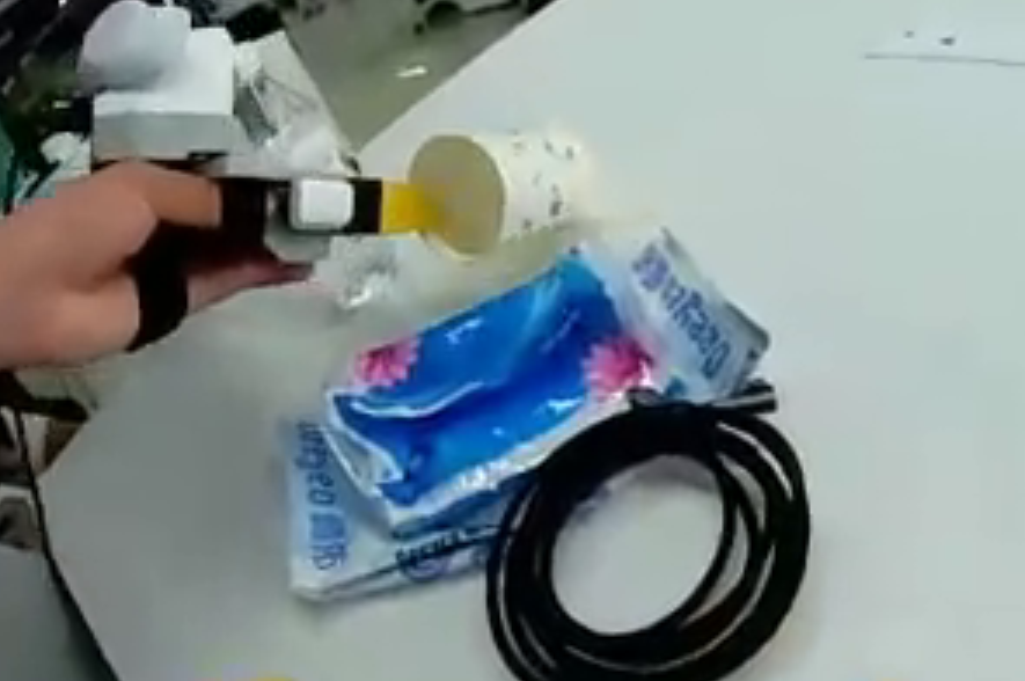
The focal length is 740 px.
Looking at the paper cup near <502, 185>, how wide is it? In cm, please. A rough figure will do. Say it as you would aloud.
five centimetres
How far back from the lens is the paper cup near <502, 185>? In cm, please. A rough figure will do. Say it as you would aloud.
thirty-four centimetres
Actual length of the paper cup near <502, 185>, please. In cm, please. A rough figure will do. Say it as you would aloud.
eight centimetres
